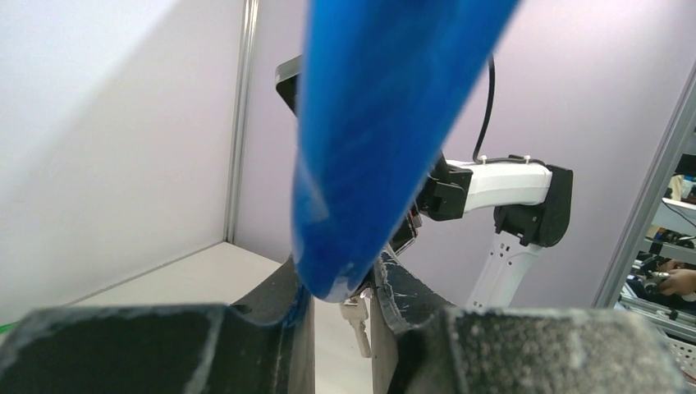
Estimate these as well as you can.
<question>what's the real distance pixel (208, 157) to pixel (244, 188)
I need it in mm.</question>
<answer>159</answer>
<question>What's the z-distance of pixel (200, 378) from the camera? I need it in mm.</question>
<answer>30</answer>
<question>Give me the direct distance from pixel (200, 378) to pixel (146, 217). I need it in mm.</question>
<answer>960</answer>
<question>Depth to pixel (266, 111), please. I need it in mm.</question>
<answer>1037</answer>
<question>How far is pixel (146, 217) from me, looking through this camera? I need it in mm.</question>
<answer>858</answer>
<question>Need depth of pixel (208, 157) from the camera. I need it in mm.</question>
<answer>1000</answer>
